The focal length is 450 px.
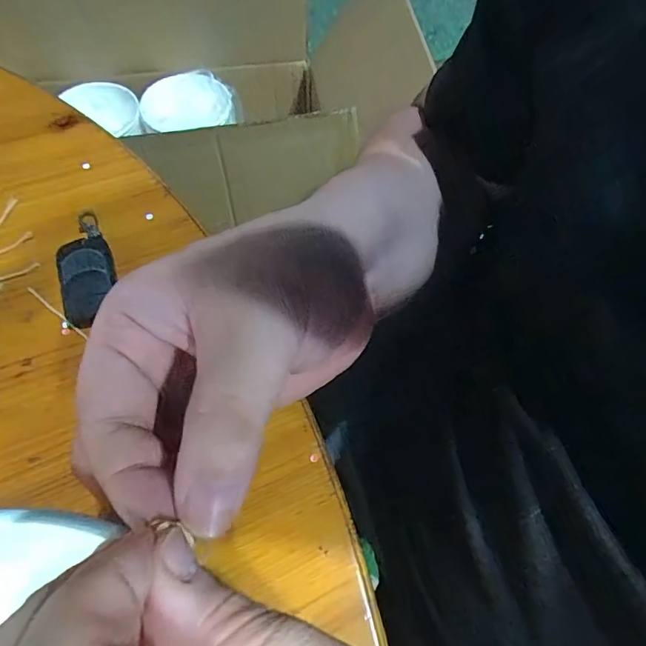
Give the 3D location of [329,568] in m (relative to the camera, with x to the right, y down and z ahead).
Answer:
(0.003, 0.132, 0.244)

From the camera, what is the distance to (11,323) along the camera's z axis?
30.1cm

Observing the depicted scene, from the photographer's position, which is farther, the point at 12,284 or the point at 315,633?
the point at 12,284

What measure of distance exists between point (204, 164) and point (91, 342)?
426 millimetres

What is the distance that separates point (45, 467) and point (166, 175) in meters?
0.376

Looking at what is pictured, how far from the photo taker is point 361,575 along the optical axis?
0.243 meters

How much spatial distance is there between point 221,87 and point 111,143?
22.64 inches

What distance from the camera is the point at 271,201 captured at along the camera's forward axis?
58.7 centimetres

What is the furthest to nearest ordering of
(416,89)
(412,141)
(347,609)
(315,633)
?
(416,89) → (412,141) → (347,609) → (315,633)

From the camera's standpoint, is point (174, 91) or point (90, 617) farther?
point (174, 91)

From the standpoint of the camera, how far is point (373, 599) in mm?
239

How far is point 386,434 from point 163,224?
0.222 meters

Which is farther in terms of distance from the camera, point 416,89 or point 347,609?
point 416,89

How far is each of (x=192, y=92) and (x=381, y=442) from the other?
2.582 ft

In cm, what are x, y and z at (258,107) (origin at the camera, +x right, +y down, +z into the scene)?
(-13.9, -46.9, 98.7)

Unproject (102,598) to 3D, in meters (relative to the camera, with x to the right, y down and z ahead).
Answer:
(-0.041, 0.052, 0.085)

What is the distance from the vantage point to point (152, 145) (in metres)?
0.496

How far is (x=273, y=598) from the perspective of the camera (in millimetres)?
236

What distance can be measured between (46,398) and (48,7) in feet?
2.509

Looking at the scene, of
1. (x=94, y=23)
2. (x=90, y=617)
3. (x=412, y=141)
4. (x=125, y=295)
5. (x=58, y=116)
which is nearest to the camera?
(x=90, y=617)

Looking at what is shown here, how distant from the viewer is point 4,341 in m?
0.294

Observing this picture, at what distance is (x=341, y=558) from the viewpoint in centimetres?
24.6

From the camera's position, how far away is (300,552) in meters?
0.247
